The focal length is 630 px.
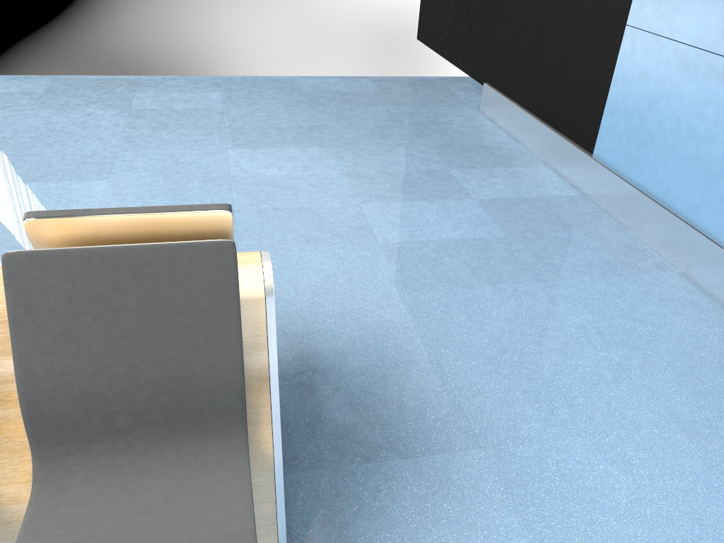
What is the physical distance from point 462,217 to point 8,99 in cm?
392

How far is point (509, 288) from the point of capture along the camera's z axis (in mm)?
3035

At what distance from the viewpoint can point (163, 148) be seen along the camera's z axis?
4382mm

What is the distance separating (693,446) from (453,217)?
1861 millimetres

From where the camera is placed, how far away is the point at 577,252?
11.1 ft

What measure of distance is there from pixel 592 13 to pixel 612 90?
1.05 m

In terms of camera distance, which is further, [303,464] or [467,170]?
[467,170]

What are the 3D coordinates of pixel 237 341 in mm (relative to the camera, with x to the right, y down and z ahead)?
(-290, 164, 1466)

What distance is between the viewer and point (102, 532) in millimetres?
1332

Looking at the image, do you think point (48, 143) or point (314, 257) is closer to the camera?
point (314, 257)

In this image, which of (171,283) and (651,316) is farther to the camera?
(651,316)

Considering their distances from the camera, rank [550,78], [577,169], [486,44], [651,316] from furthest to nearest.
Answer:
1. [486,44]
2. [550,78]
3. [577,169]
4. [651,316]

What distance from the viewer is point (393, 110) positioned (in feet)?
17.9

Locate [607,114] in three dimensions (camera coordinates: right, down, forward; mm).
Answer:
(1507, -965, 3846)

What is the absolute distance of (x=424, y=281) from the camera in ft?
9.98

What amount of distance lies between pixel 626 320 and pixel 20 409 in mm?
2444

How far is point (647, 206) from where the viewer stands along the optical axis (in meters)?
3.50

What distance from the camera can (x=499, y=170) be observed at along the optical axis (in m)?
4.37

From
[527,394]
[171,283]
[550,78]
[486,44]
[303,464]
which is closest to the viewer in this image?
[171,283]

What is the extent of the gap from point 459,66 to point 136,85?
3441 millimetres

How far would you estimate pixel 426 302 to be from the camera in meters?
2.89

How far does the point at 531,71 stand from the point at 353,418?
13.7 feet

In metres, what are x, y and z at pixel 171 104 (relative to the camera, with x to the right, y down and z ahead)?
(-1.60, -1.40, 5.26)
